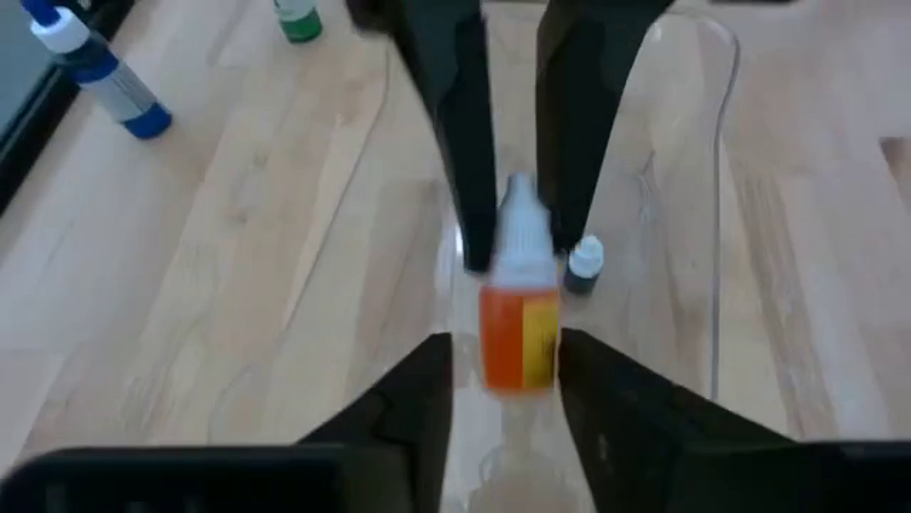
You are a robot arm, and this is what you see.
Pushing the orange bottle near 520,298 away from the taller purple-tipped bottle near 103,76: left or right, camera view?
right
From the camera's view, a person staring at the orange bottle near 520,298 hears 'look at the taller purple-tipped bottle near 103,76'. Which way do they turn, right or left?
left
